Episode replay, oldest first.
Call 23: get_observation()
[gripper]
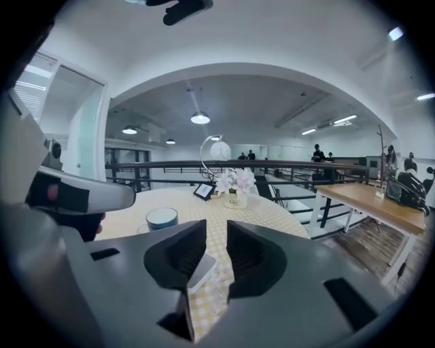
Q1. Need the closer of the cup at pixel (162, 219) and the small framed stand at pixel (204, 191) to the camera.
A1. the cup

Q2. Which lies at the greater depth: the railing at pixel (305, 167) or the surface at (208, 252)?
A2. the railing at pixel (305, 167)

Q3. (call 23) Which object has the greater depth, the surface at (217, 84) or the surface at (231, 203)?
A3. the surface at (217, 84)

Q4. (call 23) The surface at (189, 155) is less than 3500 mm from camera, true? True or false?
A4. false

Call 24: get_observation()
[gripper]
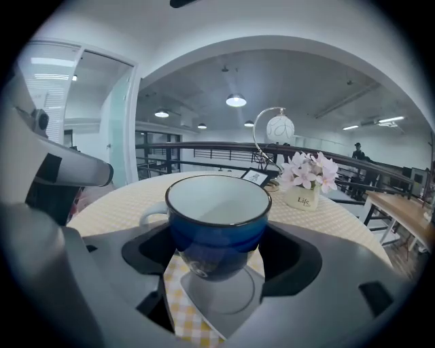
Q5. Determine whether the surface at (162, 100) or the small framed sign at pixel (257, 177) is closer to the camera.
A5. the small framed sign at pixel (257, 177)

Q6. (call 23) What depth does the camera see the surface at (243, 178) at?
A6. 431 mm

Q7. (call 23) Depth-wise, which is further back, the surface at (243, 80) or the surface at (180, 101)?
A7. the surface at (180, 101)

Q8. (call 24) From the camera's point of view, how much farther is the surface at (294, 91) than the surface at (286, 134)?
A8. 2013 mm

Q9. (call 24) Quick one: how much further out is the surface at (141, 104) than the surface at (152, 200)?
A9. 2697 mm

